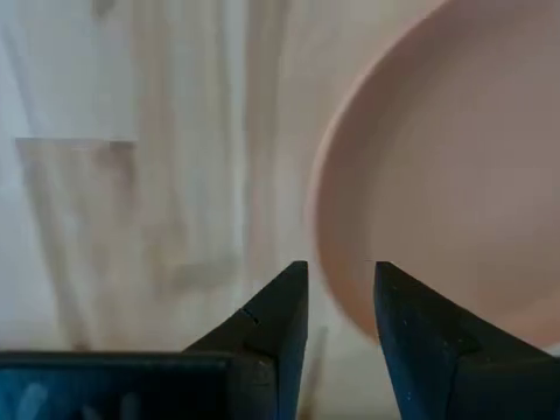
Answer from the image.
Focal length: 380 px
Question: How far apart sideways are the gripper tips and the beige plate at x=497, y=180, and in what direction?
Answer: Right 8.1 cm.

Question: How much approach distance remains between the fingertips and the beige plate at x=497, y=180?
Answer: 8.3 cm.

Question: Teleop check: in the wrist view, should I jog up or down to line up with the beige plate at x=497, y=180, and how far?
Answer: Up 0.8 cm.

